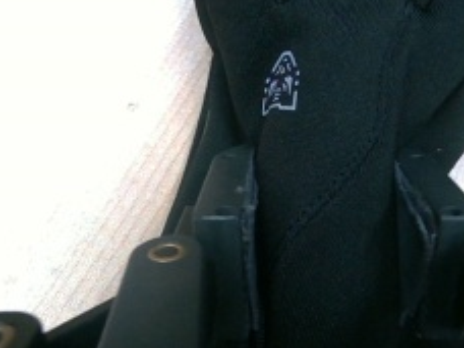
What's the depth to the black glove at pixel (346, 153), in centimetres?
It's roughly 8.7 cm from the lens.
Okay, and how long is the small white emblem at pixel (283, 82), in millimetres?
About 12 mm, I think.
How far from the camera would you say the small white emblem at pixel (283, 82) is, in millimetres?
About 91 mm from the camera.
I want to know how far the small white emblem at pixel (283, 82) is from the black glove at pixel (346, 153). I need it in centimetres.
It comes to 2.0 cm.
